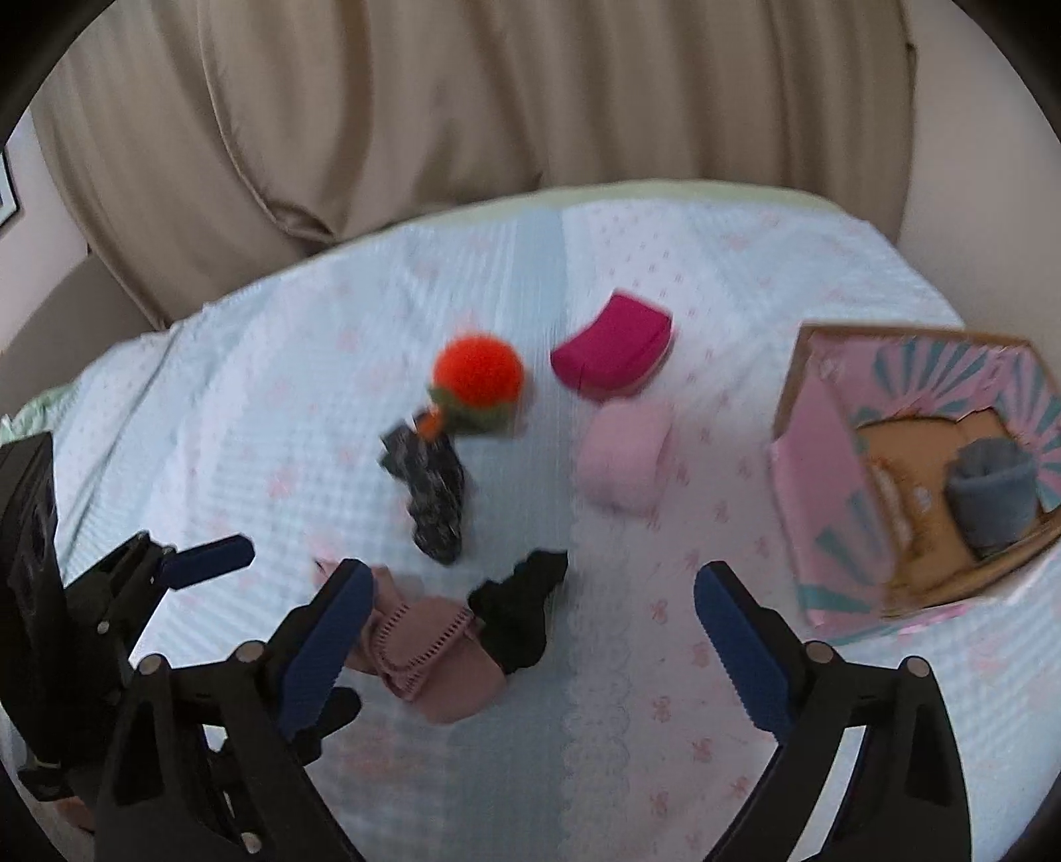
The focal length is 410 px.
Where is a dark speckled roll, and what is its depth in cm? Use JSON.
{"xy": [432, 491], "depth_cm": 26.8}
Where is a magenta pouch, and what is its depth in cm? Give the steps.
Position in the image: (613, 354)
Endpoints: (590, 321), (648, 382)
Apparent size = √((648 - 590)² + (382 - 321)²) = 84 px
Actual size ≈ 6.8 cm
Distance = focal length × actual size / apparent size = 410 × 6.8 / 84 = 33.2 cm
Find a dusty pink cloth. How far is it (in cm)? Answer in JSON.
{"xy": [432, 656], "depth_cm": 20.2}
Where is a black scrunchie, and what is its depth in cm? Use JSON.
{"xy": [521, 613], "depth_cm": 20.8}
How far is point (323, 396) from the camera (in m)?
0.397
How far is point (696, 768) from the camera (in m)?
0.157
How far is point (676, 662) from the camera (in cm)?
19.8
